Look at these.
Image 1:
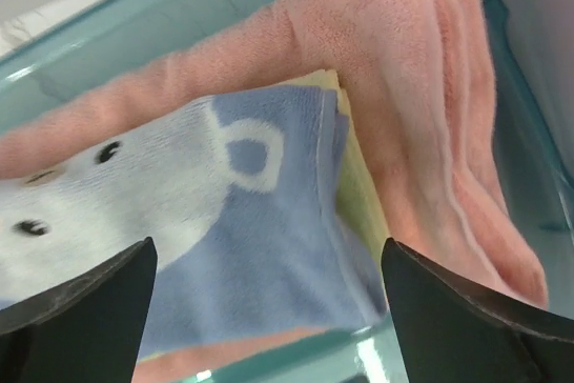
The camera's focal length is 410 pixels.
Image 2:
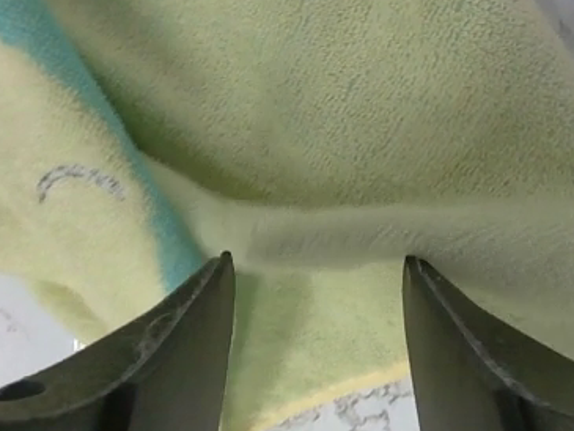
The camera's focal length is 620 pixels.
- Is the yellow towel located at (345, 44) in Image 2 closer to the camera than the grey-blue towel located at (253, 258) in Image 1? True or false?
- True
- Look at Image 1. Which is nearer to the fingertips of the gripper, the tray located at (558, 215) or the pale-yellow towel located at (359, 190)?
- The pale-yellow towel
